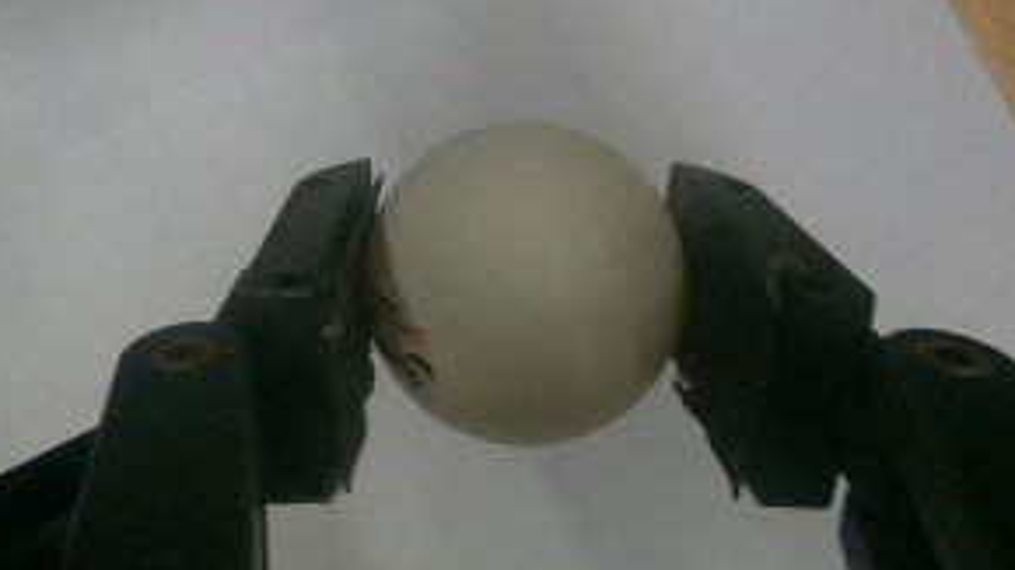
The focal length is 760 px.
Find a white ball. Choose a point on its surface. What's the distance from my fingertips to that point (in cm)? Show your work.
Where the fingertips would meet: at (503, 229), depth ≈ 11.2 cm
White ball: at (519, 281), depth ≈ 8.4 cm
Ahead = object depth − fingertip depth = 8.4 − 11.2 = -2.8 cm
Right of the fingertips ≈ 0.0 cm
Down from the fingertips ≈ 0.4 cm
Total distance = √(ahead² + right² + down²) = √((-2.8)² + 0.0² + 0.4²) = 2.8 cm
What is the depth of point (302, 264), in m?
0.079
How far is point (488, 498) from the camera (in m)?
0.254
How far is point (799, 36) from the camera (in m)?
0.299
